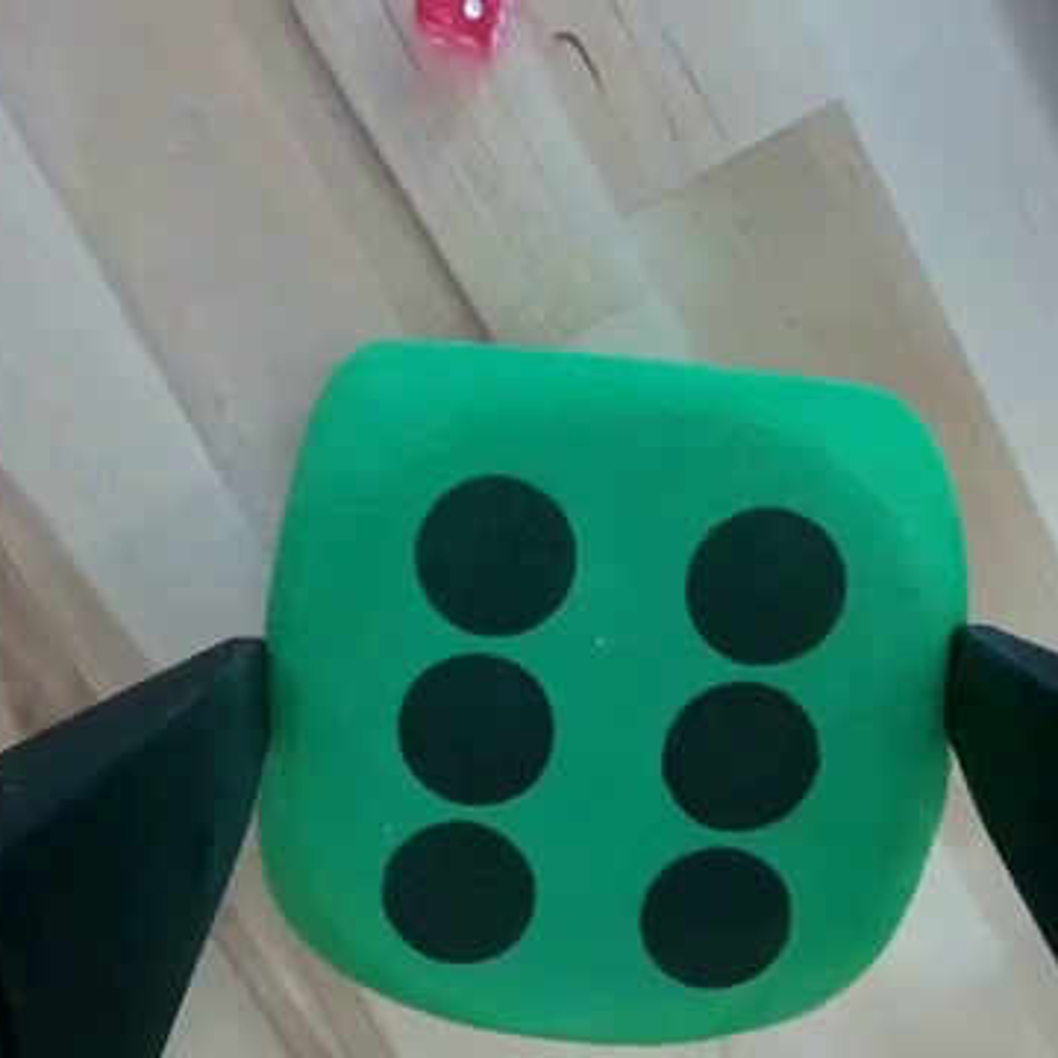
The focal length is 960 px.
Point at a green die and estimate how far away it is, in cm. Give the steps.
Position in the image: (618, 598)
Edges: (273, 662), (942, 737)
Size in pixels = √((942 − 273)² + (737 − 662)²) = 673 px
Real size ≈ 7.3 cm
Depth = focal length × real size ÷ size in pixels = 960 × 7.3 ÷ 673 = 10.4 cm
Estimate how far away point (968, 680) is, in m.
0.102
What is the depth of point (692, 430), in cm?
10.0
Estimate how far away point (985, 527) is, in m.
0.179
